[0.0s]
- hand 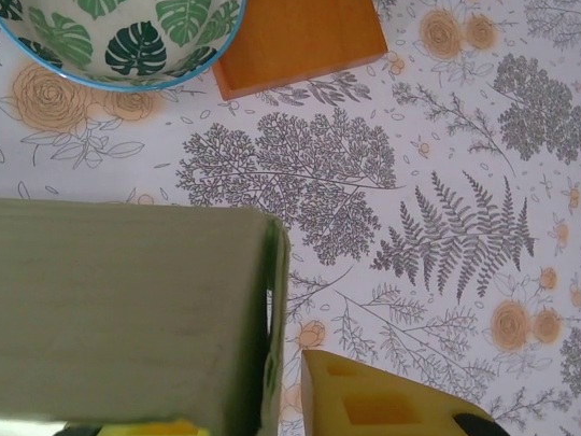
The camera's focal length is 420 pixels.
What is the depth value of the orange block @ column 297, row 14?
About 26.7 centimetres
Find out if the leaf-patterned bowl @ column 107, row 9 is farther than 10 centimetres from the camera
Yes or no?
Yes
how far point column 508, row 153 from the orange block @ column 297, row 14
About 21.0 centimetres
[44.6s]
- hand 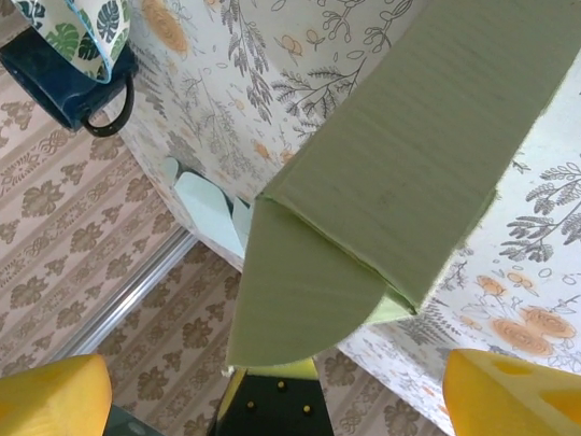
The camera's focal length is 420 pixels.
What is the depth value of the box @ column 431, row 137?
About 10.3 centimetres
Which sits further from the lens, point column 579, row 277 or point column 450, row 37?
Point column 579, row 277
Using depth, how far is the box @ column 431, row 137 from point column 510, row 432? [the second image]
About 6.4 centimetres
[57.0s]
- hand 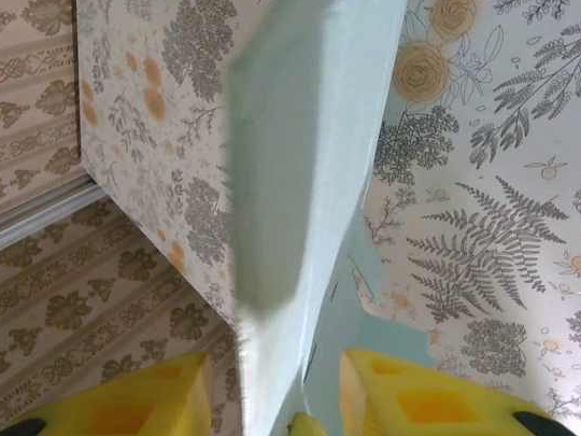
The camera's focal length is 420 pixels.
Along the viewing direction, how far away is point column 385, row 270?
About 39.8 centimetres
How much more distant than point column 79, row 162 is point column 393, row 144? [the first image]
About 7.9 centimetres
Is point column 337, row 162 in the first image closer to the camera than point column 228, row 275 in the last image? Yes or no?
Yes
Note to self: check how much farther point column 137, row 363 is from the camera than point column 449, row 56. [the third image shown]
About 39.3 centimetres
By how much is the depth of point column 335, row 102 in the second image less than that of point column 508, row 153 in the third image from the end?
11.3 centimetres
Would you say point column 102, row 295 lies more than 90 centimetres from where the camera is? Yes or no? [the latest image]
No
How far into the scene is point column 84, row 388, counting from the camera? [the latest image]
About 61.7 centimetres
